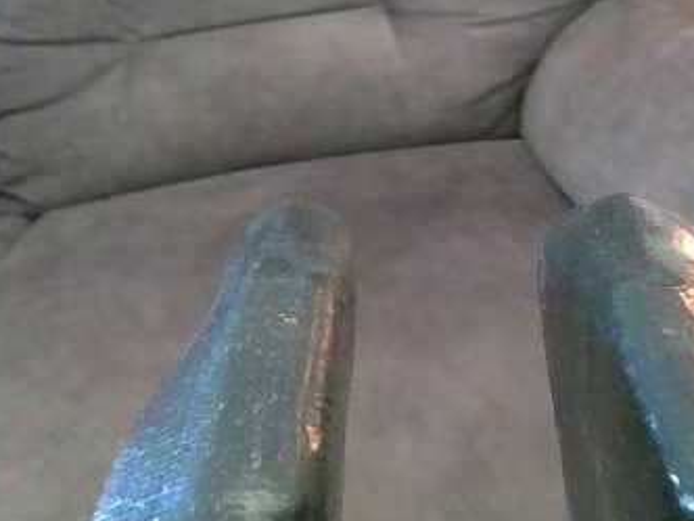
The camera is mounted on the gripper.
Q1. Please report the distance between the lens and the surface at (611, 371).
a) 1 inch
b) 10 inches
c) 5 inches
d) 3 inches
A1. d) 3 inches

Q2. Identify the one closer to the camera: the surface at (423, 329) or the surface at (19, 32).
a) the surface at (423, 329)
b) the surface at (19, 32)
A2. a) the surface at (423, 329)

Q3. What's the straight distance from the surface at (423, 329) over to the surface at (59, 17)?
a) 18 inches
b) 84 inches
c) 181 inches
d) 39 inches
A3. a) 18 inches

Q4. For this image, determine the depth of the surface at (488, 68).
a) 52 inches
b) 28 inches
c) 15 inches
A4. b) 28 inches

Q5. Give me the depth of the surface at (180, 53).
a) 55 inches
b) 29 inches
A5. b) 29 inches

